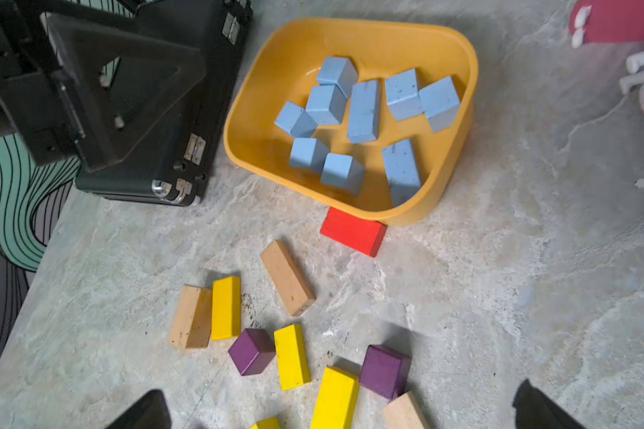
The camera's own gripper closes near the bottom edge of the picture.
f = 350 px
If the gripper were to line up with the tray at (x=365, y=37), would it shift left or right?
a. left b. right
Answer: b.
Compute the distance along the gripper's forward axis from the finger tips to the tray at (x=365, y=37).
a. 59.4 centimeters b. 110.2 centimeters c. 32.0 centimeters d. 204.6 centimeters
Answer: c.
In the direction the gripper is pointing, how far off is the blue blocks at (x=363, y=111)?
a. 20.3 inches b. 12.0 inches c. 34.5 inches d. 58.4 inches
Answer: b.
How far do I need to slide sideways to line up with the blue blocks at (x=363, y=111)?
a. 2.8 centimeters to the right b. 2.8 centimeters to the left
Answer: a.
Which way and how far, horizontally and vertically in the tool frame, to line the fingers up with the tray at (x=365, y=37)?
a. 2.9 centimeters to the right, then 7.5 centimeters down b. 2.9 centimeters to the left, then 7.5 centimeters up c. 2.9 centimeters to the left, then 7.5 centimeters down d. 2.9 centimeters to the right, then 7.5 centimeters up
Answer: d.
